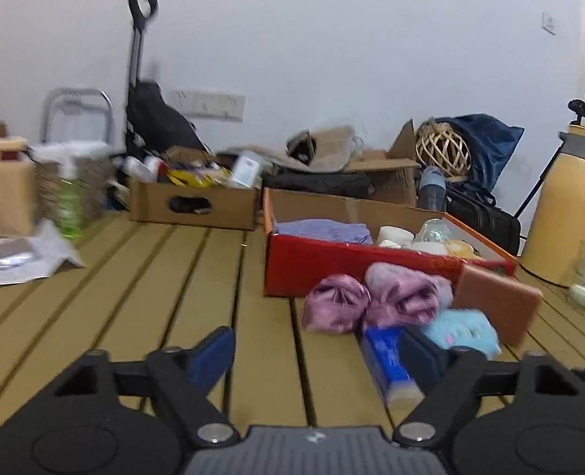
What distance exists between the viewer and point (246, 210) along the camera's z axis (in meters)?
0.550

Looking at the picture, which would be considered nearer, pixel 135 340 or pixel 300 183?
pixel 135 340

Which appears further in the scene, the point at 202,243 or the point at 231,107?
the point at 231,107

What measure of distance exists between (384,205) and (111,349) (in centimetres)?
48.4

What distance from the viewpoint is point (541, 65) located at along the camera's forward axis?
1.032 meters

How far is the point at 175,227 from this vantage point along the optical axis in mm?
535

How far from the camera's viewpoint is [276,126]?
42.79 inches

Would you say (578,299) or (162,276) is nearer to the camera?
(162,276)

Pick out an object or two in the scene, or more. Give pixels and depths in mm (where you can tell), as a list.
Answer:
- light blue plush [463,332]: 285 mm
- yellow thermos [569,207]: 478 mm
- shiny purple pouch [336,304]: 318 mm
- brown sponge block [498,304]: 322 mm
- red box [343,269]
- cardboard box [192,200]: 535 mm

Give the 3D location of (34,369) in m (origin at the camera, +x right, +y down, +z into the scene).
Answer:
(-0.208, 0.102, 0.203)

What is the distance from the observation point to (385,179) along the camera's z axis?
77.7 cm

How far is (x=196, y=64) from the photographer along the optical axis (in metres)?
0.998

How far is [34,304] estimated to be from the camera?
27.9 cm

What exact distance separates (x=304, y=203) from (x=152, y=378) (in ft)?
1.670

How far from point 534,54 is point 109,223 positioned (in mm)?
1566

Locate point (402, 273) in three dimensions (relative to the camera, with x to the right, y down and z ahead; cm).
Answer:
(10.9, 3.5, 32.8)

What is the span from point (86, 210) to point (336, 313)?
0.418 meters

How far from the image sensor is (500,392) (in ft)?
0.259
